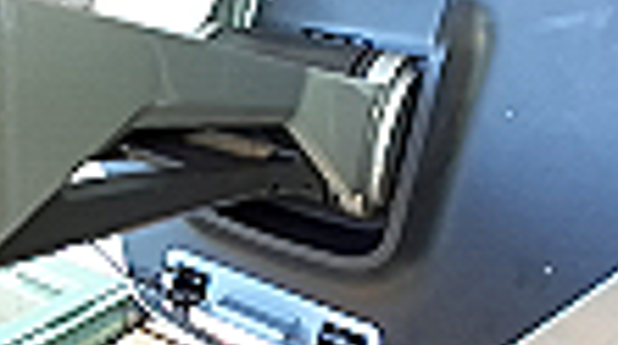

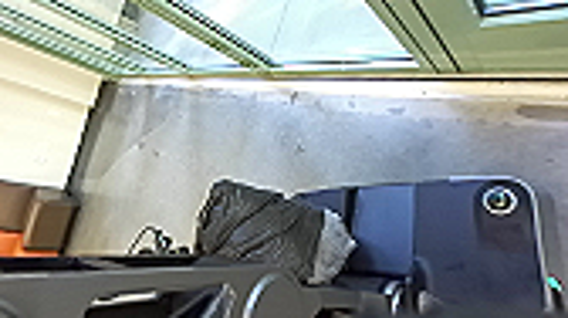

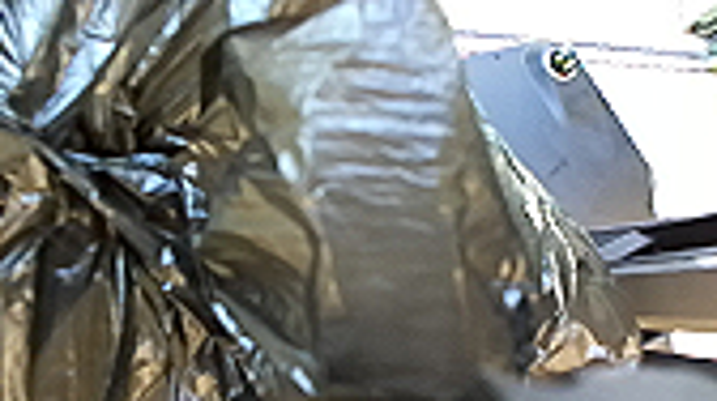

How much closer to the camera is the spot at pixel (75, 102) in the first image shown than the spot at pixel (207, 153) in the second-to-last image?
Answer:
69.3 inches
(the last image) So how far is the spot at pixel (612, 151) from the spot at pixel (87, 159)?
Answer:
around 25.1 inches
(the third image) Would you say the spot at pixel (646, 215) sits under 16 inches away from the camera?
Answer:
no
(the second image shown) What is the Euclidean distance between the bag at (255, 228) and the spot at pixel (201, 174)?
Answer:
around 51.3 inches
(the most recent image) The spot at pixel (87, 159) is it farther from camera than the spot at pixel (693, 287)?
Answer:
no
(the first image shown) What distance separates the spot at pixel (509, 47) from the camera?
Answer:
around 15.0 inches
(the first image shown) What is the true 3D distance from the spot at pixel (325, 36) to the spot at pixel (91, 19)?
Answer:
around 13.5 inches
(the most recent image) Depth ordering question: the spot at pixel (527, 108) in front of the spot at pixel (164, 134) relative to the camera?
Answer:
no
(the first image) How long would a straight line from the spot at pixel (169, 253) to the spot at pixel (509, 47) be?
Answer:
around 14.8 inches
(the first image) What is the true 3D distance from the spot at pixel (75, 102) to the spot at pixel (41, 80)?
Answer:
around 0.5 inches
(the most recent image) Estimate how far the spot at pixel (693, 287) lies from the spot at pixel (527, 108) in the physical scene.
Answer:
around 15.9 inches
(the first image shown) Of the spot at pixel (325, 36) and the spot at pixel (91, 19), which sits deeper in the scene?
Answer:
the spot at pixel (325, 36)
